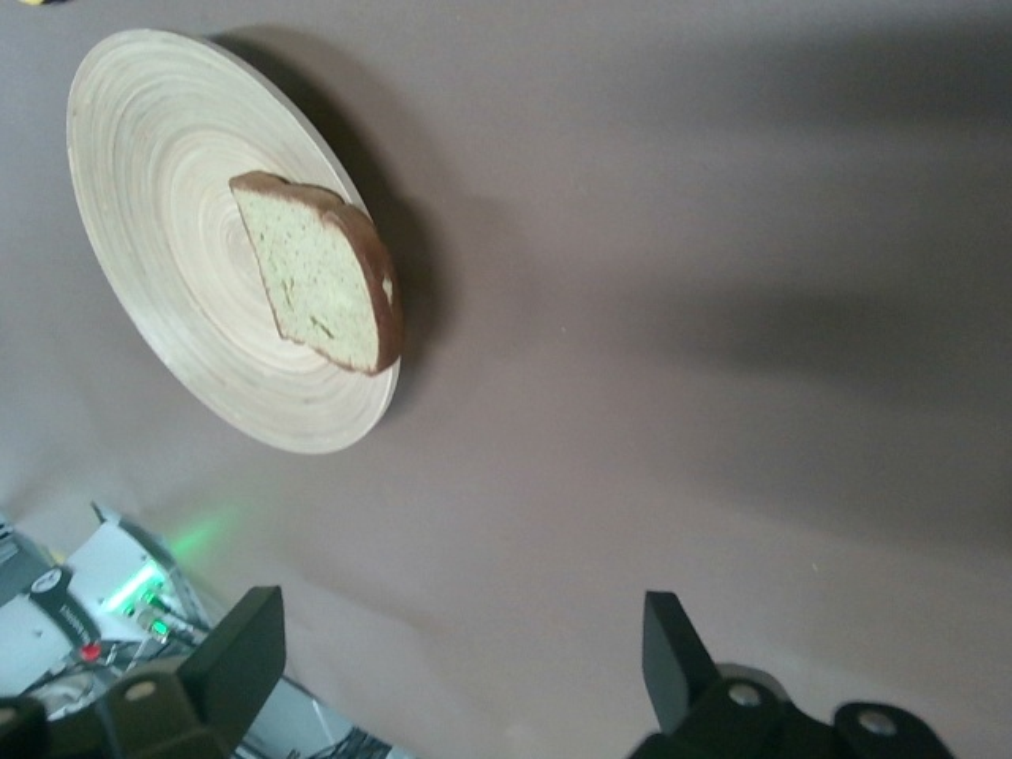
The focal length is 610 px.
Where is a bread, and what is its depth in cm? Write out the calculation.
Pixel: (328, 277)
Edges: (297, 183), (360, 372)
Size in the image = √((360 − 297)² + (372 − 183)²) = 199 px
True size ≈ 11.6 cm
Distance from the camera = focal length × true size / size in the image = 610 × 11.6 / 199 = 35.6 cm
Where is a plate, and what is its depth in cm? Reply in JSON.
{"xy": [169, 117], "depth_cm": 40.2}
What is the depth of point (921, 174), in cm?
24.1
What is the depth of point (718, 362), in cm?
32.4
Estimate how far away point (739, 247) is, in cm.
28.9
